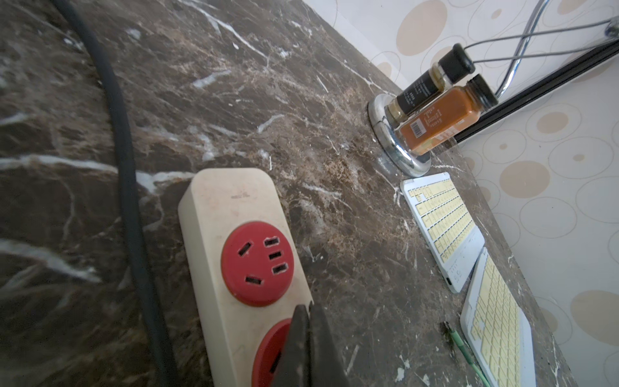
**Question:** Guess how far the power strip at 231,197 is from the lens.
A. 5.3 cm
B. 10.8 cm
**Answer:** B. 10.8 cm

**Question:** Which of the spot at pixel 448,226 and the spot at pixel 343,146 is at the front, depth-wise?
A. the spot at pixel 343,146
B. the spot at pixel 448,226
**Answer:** A. the spot at pixel 343,146

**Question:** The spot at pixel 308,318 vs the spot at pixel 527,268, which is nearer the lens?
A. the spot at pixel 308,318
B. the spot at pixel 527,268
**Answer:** A. the spot at pixel 308,318

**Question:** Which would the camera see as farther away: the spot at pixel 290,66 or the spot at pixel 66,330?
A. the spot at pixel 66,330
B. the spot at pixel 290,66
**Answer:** B. the spot at pixel 290,66

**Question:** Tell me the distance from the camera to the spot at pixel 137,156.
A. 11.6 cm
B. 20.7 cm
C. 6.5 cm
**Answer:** A. 11.6 cm

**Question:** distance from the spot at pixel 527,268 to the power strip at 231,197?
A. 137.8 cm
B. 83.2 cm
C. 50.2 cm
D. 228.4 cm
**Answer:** B. 83.2 cm

